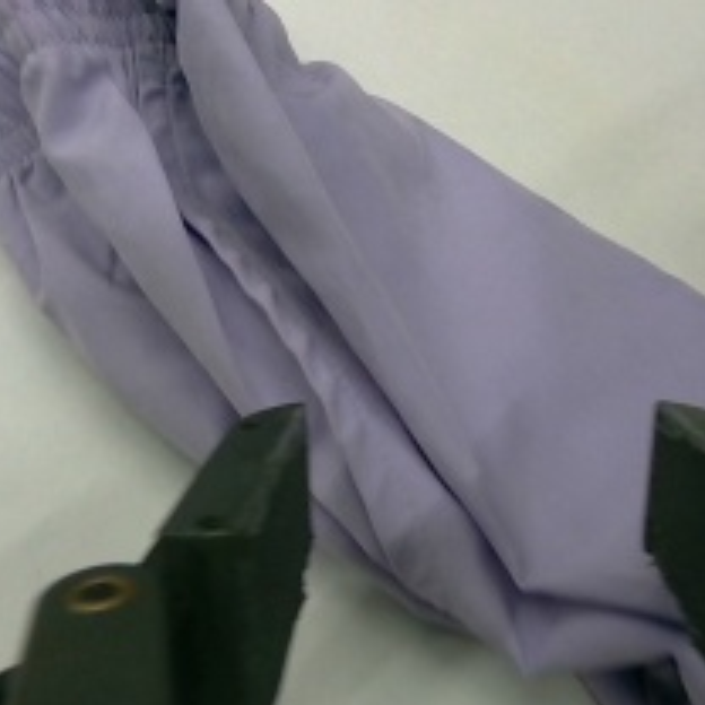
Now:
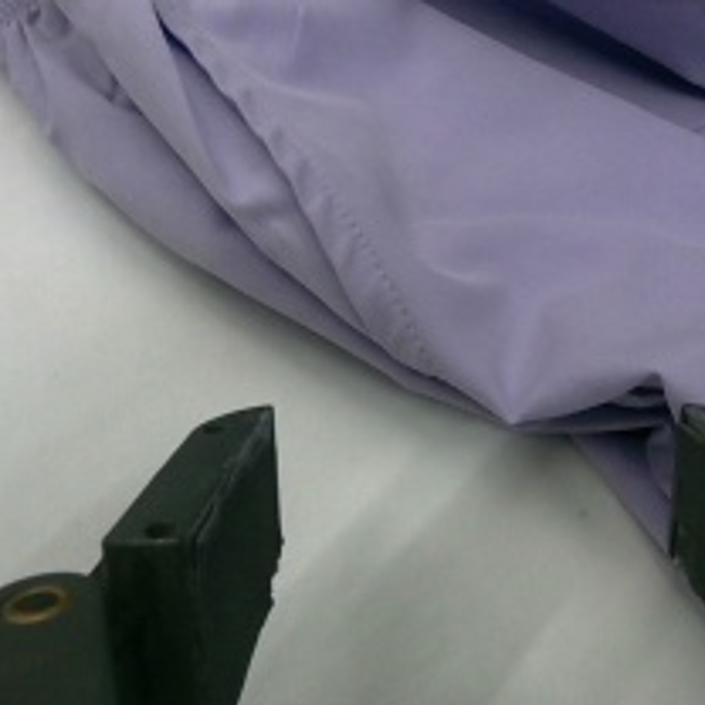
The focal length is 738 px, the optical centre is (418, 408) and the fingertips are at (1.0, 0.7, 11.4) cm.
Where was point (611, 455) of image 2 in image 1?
[615, 690]
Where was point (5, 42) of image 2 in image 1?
out of view
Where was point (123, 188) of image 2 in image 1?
[126, 381]
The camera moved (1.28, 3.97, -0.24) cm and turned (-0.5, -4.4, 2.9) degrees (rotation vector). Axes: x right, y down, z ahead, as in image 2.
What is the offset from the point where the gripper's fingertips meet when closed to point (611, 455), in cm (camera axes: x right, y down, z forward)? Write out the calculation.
Same point in image 1: (615, 690)
Lens distortion: small
With the camera's turn undone = (615, 690) rotated by (0.5, 4.4, -2.9) degrees = (691, 678)
Parallax in y = 678 − 455 = 223 px
Pixels from centre = 678 − 408 = 270 px
Depth = (focal length × move down − pixels from centre × move ahead) ÷ parallax = (738 × 3.97 − 270 × (-0.24)) ÷ 223 = (2929.86 − (-64.8)) ÷ 223 = 2994.66 ÷ 223 = 13.4 cm
Right of the camera = (x − centre x) × depth ÷ focal length = (611 − 418) × 13.4 ÷ 738 = 3.5 cm
Down from the camera = (y − centre y) × depth ÷ focal length = (455 − 408) × 13.4 ÷ 738 = 0.9 cm
From the fingertips = (right, down, depth) − fingertips = (3.5, 0.9, 13.4) − (1.0, 0.7, 11.4) = (2.5, 0.2, 2.0) cm
Between the fingers? no
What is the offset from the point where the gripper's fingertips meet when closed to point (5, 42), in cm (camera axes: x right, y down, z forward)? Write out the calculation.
Same point in image 1: out of view, so can't triangulate
Depth by eye ≈ 17.4 cm
Right of the camera ≈ -9.9 cm
Down from the camera ≈ -8.7 cm
From the fingertips = (right, down, depth) − fingertips = (-9.9, -8.7, 17.4) − (1.0, 0.7, 11.4) = (-10.9, -9.4, 6.0) cm
Between the fingers? no
